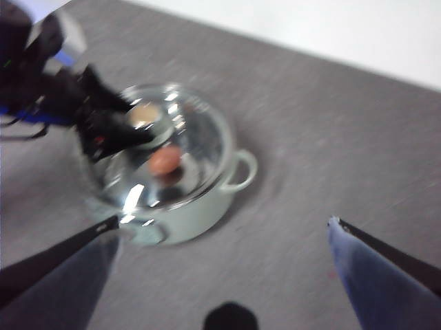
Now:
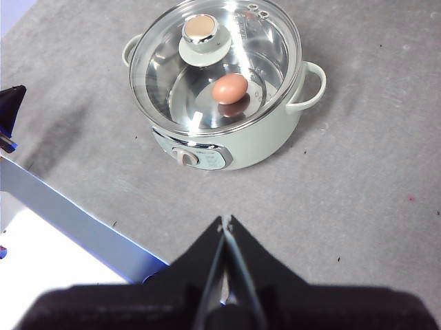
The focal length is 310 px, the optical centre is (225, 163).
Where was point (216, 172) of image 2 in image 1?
[150, 246]
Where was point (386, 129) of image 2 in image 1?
[307, 210]
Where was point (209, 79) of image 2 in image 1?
[148, 155]
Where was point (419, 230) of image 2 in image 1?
[340, 306]
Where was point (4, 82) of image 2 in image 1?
out of view
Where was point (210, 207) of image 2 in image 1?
[143, 283]
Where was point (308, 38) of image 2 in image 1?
[240, 128]
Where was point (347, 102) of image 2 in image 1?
[275, 184]
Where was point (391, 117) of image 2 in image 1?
[311, 199]
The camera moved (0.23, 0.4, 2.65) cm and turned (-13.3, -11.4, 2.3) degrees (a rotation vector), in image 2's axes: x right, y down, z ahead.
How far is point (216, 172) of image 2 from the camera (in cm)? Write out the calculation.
Match in image 1: (150, 246)
Lens distortion: small
Corrected for the turn = (150, 246) rotated by (13.3, 11.4, -2.3) degrees = (217, 172)
Parallax in x = 217 - 216 = 1 px, too small to triangulate
Depth by eye ≈ 51.4 cm
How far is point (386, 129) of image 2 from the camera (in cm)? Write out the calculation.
Match in image 1: (307, 210)
Lens distortion: small
Corrected for the turn = (307, 210) rotated by (13.3, 11.4, -2.3) degrees = (377, 133)
Parallax in x = 377 - 386 = -9 px, too small to triangulate
Depth by eye ≈ 48.7 cm
